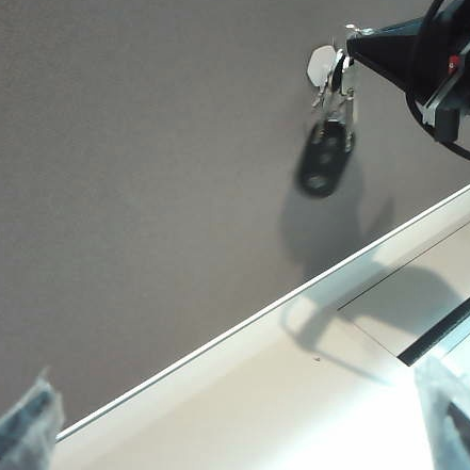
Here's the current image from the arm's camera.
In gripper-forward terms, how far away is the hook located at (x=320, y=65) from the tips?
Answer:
Approx. 0.321m
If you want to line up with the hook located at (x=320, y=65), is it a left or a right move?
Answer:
Right
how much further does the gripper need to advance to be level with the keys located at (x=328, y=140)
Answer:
Approx. 0.340m
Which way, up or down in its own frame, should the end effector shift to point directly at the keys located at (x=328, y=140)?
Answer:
Down
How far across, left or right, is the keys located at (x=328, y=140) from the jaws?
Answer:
0.043m to the right
